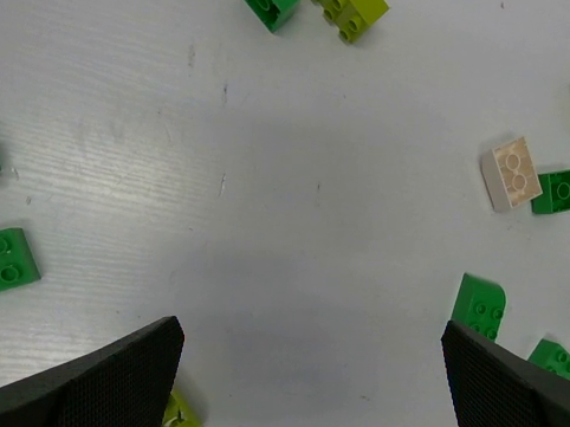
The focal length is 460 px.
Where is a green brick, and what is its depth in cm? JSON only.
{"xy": [562, 186], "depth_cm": 36.2}
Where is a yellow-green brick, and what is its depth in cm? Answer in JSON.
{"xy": [355, 7], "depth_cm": 28.1}
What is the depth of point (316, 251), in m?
0.319
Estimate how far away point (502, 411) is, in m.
0.100
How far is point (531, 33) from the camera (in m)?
0.358
